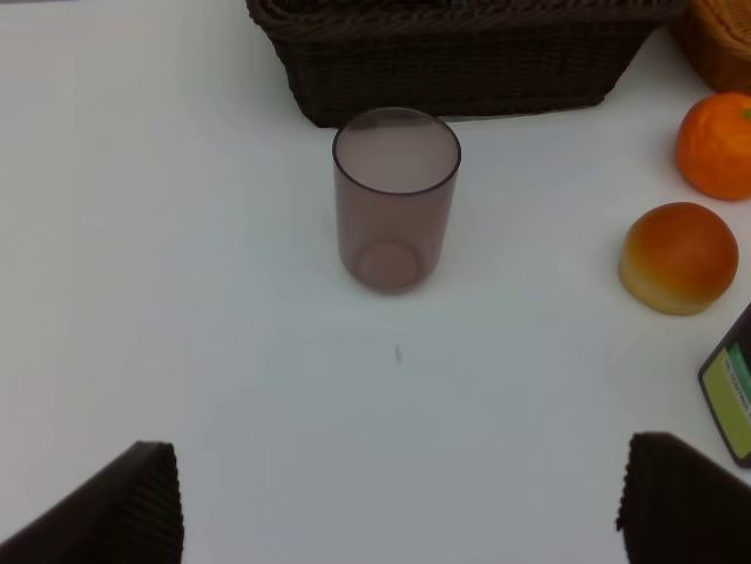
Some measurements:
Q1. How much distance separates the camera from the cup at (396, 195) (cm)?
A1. About 35.2 cm

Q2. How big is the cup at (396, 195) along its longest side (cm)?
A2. About 10.7 cm

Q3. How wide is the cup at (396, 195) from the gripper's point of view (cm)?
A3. About 6.2 cm

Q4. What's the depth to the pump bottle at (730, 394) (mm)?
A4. About 366 mm

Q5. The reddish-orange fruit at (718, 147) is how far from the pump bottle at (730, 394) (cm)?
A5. About 18.4 cm

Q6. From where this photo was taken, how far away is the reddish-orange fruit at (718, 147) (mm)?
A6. About 470 mm

